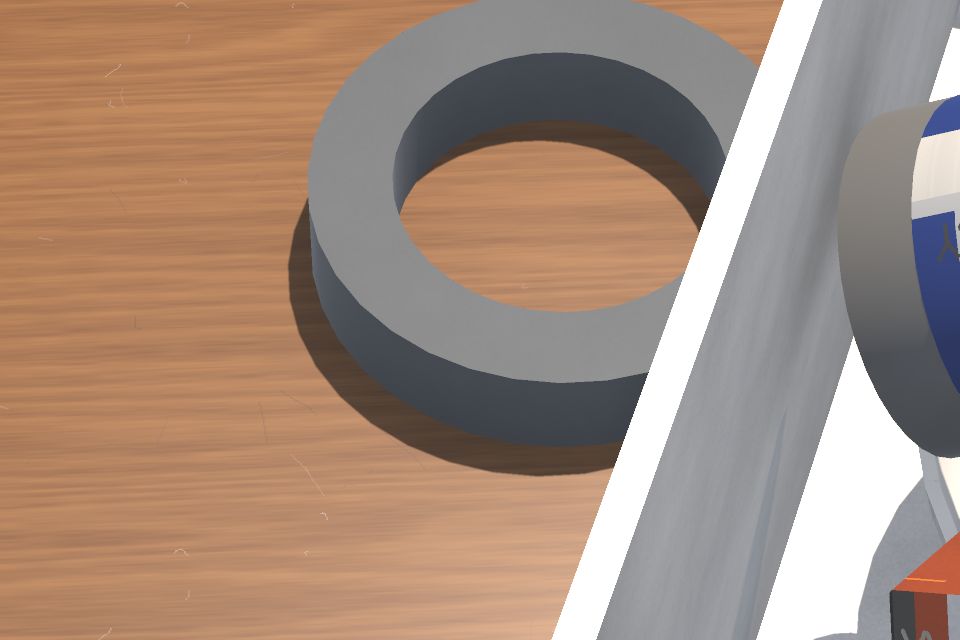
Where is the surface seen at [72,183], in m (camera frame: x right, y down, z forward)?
(-0.095, -0.032, 0.790)

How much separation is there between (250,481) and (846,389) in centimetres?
13.4

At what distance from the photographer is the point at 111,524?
28.80 inches

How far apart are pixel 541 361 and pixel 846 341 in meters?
0.07

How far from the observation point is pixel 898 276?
0.59 m

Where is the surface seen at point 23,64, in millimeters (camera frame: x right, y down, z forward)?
(-110, -62, 812)

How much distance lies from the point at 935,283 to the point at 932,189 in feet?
0.06

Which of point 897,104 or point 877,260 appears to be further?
point 897,104

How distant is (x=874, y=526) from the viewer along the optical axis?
0.73m

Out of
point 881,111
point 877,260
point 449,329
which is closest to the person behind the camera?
point 877,260

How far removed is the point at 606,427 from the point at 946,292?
16.2 centimetres

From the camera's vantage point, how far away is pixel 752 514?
0.63 metres

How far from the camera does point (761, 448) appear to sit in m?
0.62

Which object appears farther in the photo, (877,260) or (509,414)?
(509,414)

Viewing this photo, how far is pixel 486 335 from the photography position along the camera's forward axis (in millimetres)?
733

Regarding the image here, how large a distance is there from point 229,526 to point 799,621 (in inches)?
4.91

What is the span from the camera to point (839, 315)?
70.8cm

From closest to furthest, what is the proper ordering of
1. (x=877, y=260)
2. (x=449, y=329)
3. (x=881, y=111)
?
(x=877, y=260), (x=881, y=111), (x=449, y=329)

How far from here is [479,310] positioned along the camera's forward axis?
73.7cm

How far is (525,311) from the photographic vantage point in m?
0.74

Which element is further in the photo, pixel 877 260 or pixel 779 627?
pixel 779 627

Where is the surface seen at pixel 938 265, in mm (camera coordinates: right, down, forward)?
(80, -10, 590)

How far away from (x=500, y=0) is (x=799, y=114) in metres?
0.26
